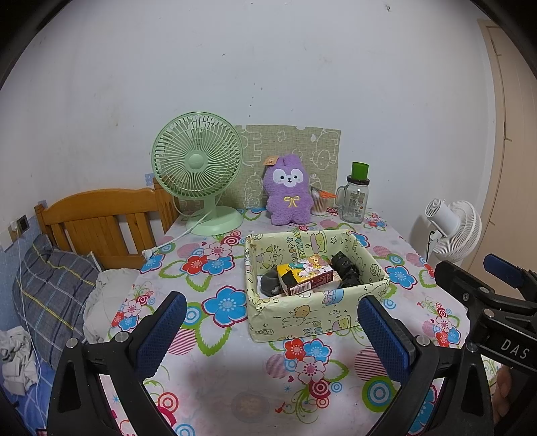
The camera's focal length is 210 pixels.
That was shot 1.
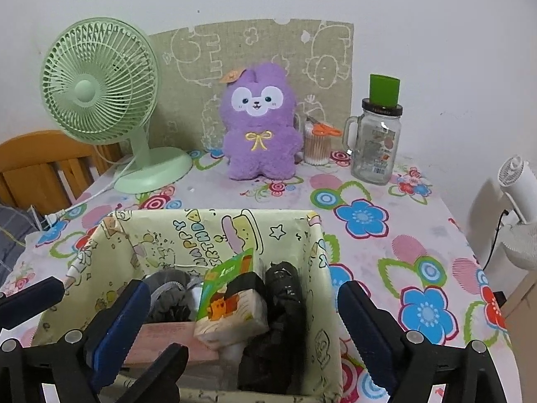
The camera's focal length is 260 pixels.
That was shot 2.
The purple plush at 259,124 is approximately 0.124 m in width.
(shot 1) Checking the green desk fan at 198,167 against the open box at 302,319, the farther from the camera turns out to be the green desk fan.
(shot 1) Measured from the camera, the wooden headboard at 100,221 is 0.644 m away.
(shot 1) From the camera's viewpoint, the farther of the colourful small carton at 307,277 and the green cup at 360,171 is the green cup.
